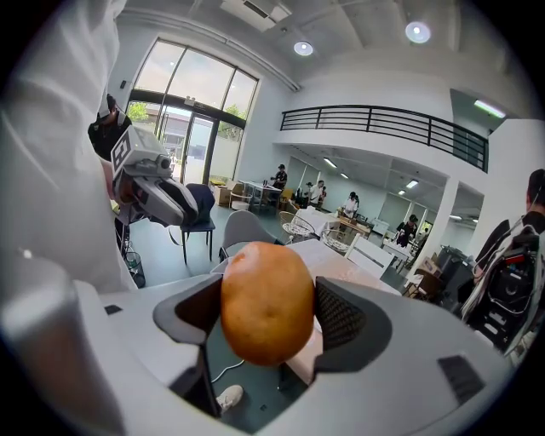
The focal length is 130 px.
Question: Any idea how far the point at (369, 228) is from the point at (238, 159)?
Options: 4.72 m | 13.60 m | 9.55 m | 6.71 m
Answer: 4.72 m

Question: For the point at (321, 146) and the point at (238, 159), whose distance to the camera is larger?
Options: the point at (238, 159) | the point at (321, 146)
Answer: the point at (238, 159)

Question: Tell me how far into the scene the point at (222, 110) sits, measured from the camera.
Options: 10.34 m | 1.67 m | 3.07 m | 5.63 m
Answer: 3.07 m

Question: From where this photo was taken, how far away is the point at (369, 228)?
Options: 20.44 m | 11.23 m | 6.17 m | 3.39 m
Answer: 3.39 m

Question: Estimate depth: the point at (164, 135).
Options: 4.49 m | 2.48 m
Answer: 2.48 m

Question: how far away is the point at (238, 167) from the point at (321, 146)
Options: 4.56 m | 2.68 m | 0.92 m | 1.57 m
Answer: 2.68 m

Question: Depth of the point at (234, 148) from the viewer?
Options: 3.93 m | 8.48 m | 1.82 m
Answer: 3.93 m

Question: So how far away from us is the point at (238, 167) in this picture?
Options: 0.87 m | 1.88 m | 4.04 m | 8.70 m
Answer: 4.04 m

